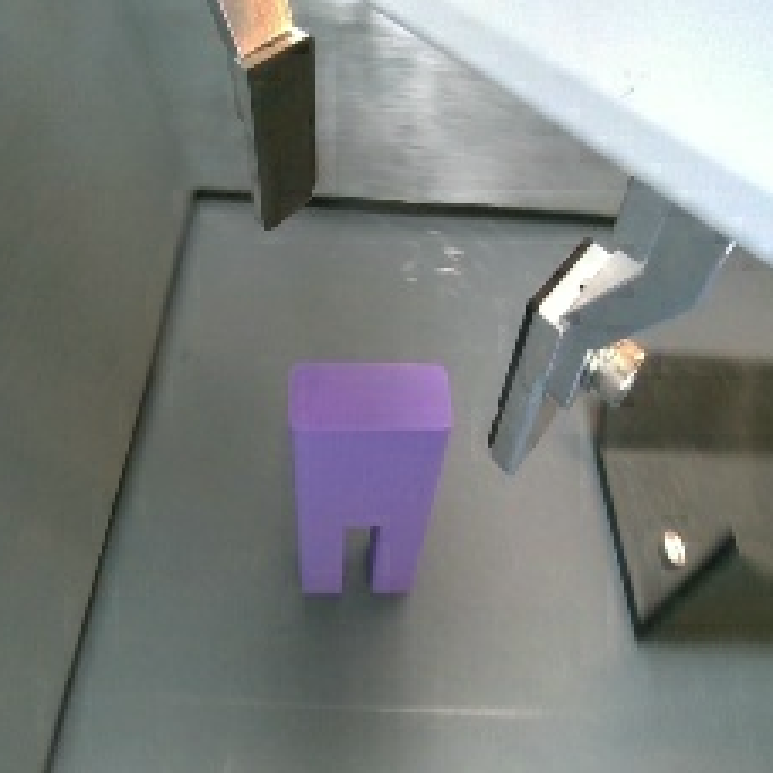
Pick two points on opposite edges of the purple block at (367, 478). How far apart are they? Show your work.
True size ≈ 5.0 cm
Edge pixels: (296, 478), (439, 478)
Size in the image = 439 - 296 = 143 px
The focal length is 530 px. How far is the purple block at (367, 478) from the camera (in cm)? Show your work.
Depth = focal length × true size / size in the image = 530 × 5.0 / 143 = 18.5 cm
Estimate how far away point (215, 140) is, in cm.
36.4
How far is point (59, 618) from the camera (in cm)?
22.2
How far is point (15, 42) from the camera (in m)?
0.28
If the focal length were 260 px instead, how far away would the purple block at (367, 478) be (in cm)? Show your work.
Depth = focal length × true size / size in the image = 260 × 5.0 / 143 = 9.1 cm
